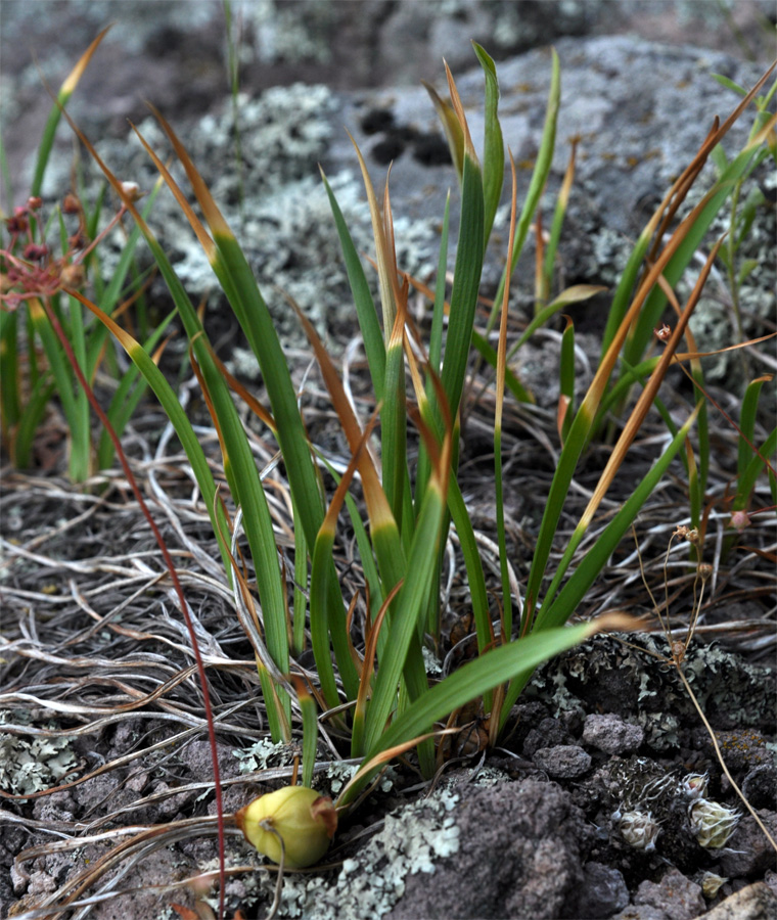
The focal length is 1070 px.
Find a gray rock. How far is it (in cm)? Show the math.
Pixel: (611, 734)
Endpoints: (584, 728), (643, 740)
Span in the image = sqrt((643 - 584)**2 + (740 - 728)**2) = 60 px
True span ~ 1.4 cm
Distance = focal length * true span / span in the image = 1070 * 1.4 / 60 = 25.0 cm
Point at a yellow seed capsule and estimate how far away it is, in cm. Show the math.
Pixel: (289, 824)
Endpoints: (235, 819), (336, 828)
Span in the image = sqrt((336 - 235)**2 + (828 - 819)**2) = 101 px
True span ~ 2.0 cm
Distance = focal length * true span / span in the image = 1070 * 2.0 / 101 = 21.2 cm
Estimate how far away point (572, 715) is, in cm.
24.6
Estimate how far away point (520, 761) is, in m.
0.234
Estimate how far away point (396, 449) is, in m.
0.225
